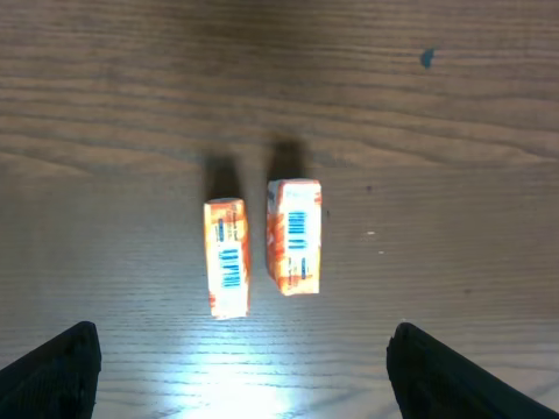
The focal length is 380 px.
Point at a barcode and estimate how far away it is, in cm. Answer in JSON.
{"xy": [297, 217], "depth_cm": 23.9}
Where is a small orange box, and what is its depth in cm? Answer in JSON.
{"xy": [294, 193], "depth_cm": 23.8}
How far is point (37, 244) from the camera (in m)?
0.28
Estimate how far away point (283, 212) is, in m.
0.24
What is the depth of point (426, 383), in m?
0.08
